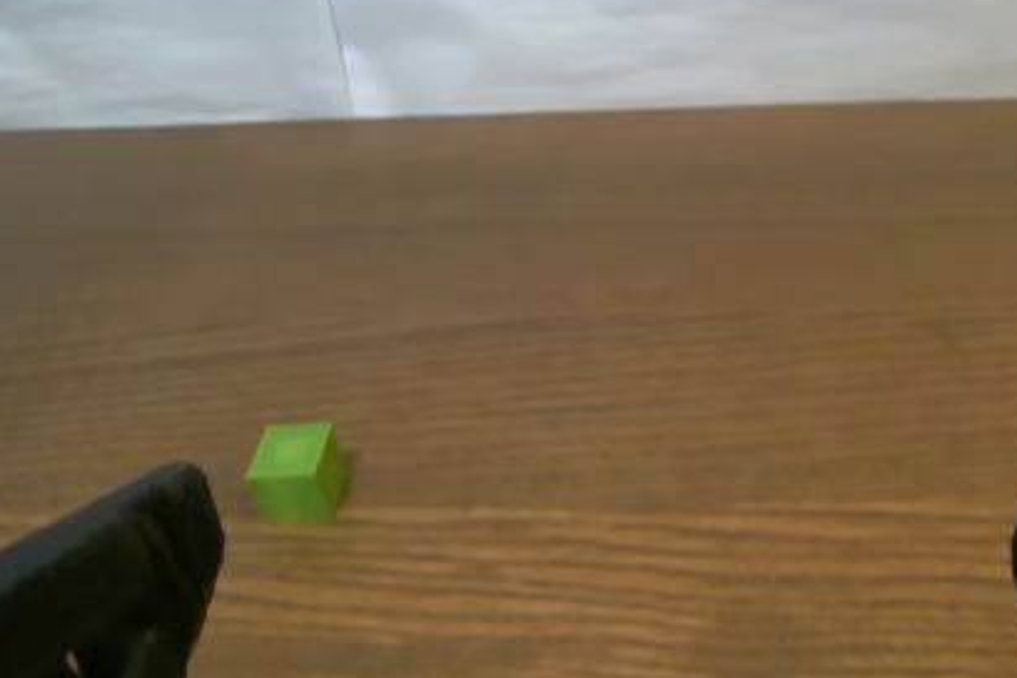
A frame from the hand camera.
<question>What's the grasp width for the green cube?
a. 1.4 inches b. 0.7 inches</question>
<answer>a. 1.4 inches</answer>
